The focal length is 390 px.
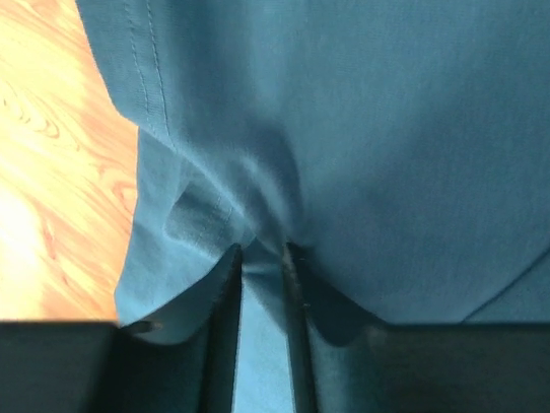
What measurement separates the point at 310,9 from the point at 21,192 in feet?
0.835

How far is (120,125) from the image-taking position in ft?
0.601

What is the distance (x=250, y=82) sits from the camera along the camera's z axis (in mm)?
133

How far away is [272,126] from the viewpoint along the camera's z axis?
13.4 centimetres

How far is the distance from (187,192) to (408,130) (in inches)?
3.78

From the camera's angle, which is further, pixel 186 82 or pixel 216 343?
pixel 186 82

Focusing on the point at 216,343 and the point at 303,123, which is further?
the point at 303,123

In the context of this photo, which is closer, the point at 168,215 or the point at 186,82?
the point at 186,82

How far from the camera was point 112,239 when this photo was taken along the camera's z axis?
229 millimetres

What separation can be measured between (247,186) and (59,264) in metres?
0.212

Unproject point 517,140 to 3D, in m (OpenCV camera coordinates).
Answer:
(0.060, -0.017, 0.098)

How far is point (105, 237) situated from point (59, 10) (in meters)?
0.123

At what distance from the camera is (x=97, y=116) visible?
0.190 m

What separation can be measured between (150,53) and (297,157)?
0.066 meters

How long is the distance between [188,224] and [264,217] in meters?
0.041

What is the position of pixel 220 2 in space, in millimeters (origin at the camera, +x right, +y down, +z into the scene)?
(-18, -67, 126)

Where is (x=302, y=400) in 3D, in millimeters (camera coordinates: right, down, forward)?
(6, 41, 83)

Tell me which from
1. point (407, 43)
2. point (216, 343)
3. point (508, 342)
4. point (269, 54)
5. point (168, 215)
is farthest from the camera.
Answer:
point (168, 215)

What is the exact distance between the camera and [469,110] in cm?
10.1

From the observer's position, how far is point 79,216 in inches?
9.42

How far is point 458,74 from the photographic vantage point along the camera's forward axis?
9.9 cm

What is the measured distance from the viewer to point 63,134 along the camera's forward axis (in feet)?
0.701

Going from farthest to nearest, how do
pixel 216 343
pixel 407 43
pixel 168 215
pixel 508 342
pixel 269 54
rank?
pixel 168 215 > pixel 269 54 > pixel 407 43 > pixel 216 343 > pixel 508 342
